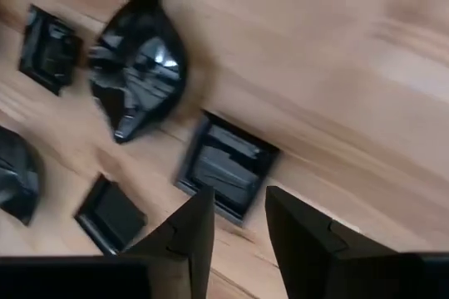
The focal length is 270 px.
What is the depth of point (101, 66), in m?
0.20
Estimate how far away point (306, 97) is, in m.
0.18
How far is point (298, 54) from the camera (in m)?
0.17
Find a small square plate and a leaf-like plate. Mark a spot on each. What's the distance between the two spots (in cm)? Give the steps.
Small square plate: pixel (225, 169), depth ~ 18.8 cm
Leaf-like plate: pixel (138, 71), depth ~ 18.8 cm
Gap in the image plane ~ 9.2 cm
Depth gap = 18.8 - 18.8 = 0.0 cm
Distance = sqrt(gap in the image plane**2 + depth gap**2) = sqrt(9.2**2 + 0.0**2) = 9.2 cm
